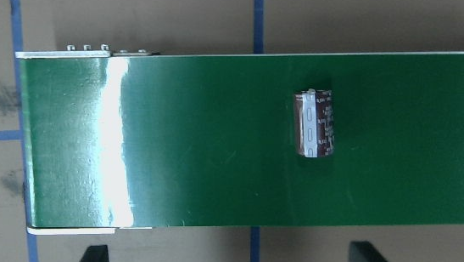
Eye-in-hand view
You point straight at the capacitor after moving 0.085 m right and 0.035 m up.
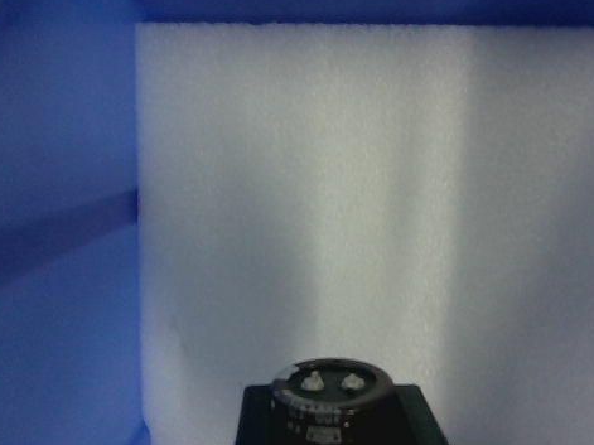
You point straight at the blue bin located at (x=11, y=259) after moving 0.076 m left and 0.049 m up.
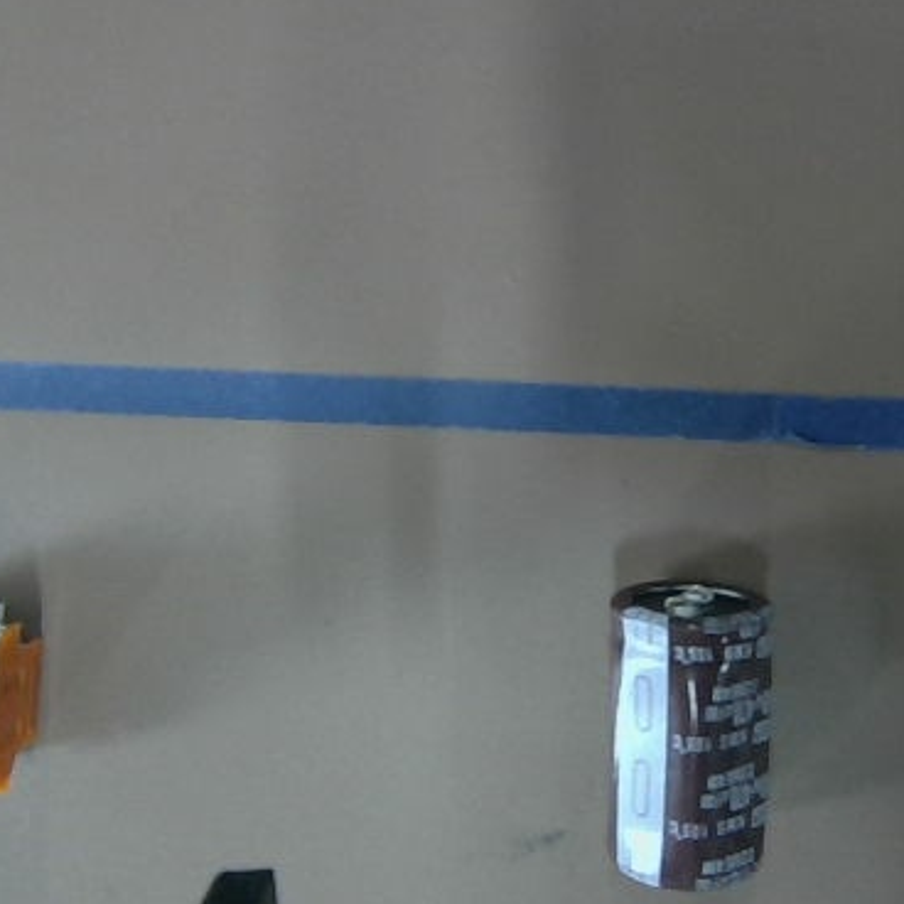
You point straight at the capacitor located at (x=693, y=639) after moving 0.016 m right and 0.026 m up.
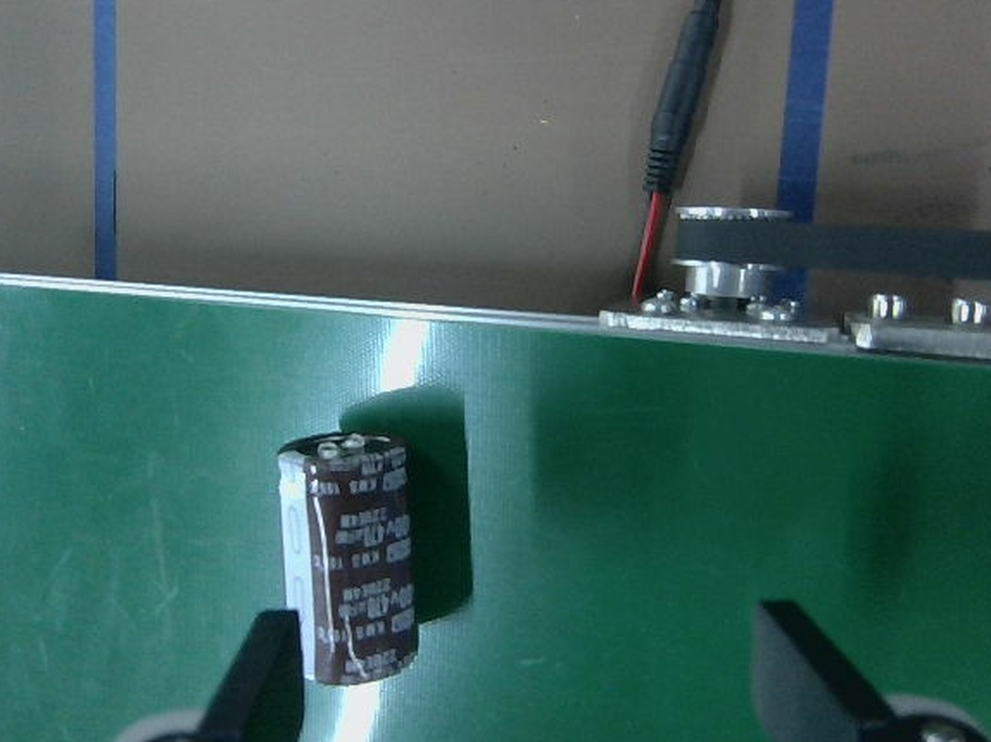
You point straight at the capacitor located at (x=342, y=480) after moving 0.039 m left and 0.025 m up.
